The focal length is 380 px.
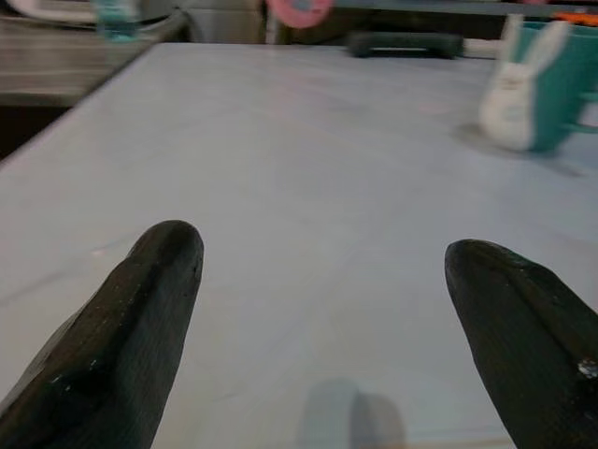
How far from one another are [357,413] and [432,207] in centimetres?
15.1

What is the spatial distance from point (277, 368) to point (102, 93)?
0.394 metres

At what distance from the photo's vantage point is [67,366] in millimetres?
55

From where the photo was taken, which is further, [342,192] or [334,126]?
[334,126]

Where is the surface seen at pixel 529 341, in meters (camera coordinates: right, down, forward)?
(0.040, 0.021, 0.068)

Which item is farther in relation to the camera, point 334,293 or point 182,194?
point 182,194

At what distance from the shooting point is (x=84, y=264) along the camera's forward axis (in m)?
0.183

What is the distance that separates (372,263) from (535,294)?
12.9cm

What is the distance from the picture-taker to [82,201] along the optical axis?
229mm

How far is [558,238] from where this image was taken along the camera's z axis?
22.1 cm

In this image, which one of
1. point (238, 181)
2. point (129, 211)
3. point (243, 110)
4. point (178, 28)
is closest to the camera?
point (129, 211)

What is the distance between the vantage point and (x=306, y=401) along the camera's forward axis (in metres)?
0.134

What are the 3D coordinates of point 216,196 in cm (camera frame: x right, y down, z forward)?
(-5.6, -1.8, 24.1)

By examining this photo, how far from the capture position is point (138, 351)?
0.204 feet

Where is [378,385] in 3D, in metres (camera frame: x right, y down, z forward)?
(0.028, 0.060, 0.141)

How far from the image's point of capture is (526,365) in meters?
0.069

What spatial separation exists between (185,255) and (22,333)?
0.366 feet

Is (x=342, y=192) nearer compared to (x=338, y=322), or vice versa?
(x=338, y=322)

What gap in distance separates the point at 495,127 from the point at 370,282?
8.07 inches

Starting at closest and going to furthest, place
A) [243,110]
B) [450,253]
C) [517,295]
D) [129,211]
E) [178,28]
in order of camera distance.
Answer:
1. [517,295]
2. [450,253]
3. [129,211]
4. [243,110]
5. [178,28]

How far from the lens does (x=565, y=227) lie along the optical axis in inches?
9.09

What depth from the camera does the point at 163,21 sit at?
77.9cm
